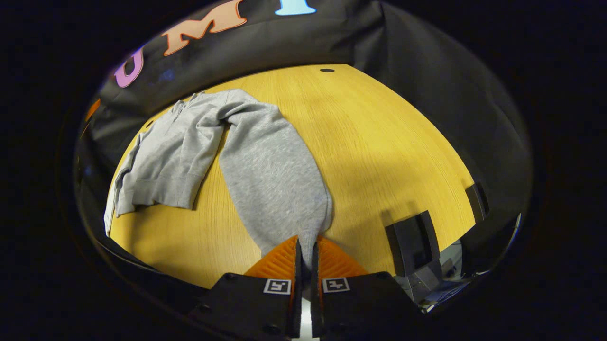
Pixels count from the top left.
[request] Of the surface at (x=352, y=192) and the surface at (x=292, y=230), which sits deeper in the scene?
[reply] the surface at (x=352, y=192)
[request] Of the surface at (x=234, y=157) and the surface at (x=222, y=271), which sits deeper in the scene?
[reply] the surface at (x=234, y=157)
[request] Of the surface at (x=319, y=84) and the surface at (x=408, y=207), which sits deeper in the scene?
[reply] the surface at (x=319, y=84)
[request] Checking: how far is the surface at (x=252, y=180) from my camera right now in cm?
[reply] 18.8 cm
